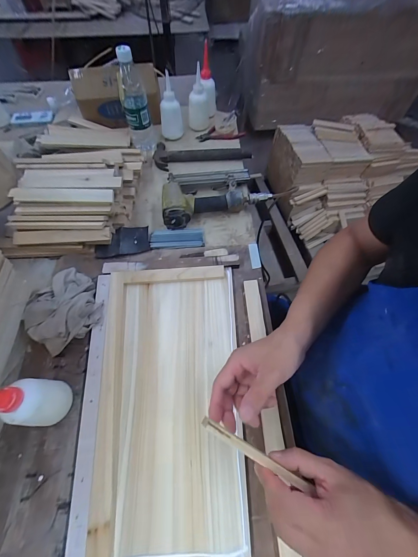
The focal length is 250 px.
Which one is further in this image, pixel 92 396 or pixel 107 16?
pixel 107 16

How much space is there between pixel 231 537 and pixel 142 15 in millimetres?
1499

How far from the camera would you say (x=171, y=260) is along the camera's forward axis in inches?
20.70

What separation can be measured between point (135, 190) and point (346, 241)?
50.1cm

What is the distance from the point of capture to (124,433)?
379mm

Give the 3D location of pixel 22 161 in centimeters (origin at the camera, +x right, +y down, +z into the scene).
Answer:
(-42.2, -26.6, 55.7)

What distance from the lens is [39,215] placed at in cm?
52.1

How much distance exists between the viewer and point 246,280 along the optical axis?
501 mm

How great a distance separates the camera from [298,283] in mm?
1198

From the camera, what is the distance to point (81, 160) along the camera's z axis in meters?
0.567

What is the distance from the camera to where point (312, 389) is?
14.28 inches

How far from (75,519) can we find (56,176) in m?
0.603

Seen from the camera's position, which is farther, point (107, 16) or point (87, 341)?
point (107, 16)

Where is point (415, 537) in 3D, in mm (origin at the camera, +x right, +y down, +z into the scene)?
(192, 242, 229)

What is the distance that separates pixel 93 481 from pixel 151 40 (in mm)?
1618

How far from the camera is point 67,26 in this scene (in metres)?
1.098

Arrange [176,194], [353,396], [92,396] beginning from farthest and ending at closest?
[176,194], [92,396], [353,396]

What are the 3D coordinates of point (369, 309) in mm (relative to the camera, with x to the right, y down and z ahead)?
(201, 39, 309)

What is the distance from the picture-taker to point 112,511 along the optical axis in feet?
1.076

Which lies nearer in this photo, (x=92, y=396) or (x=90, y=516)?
(x=90, y=516)

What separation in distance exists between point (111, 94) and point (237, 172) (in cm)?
45.4

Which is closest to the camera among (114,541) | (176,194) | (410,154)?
(114,541)

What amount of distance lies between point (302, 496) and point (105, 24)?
1.616m
